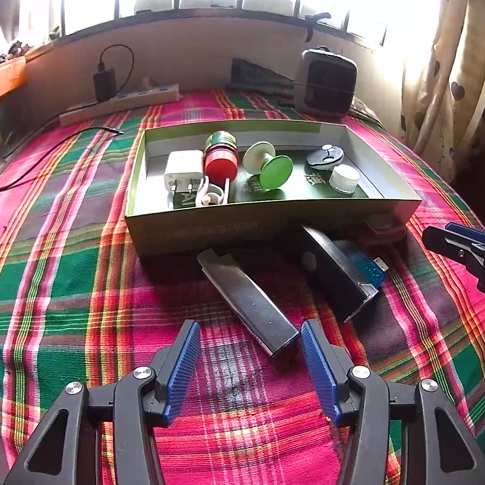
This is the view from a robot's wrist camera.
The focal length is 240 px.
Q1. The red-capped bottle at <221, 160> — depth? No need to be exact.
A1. Estimated at 18 cm.

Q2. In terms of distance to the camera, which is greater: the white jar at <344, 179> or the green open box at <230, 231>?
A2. The white jar lies farther out.

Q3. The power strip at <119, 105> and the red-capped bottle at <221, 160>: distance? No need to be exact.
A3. Close to 36 cm.

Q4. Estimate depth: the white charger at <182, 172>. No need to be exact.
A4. Approximately 18 cm.

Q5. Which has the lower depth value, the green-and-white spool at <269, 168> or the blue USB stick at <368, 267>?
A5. Closer: the blue USB stick

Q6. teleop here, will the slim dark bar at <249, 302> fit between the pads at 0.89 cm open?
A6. no

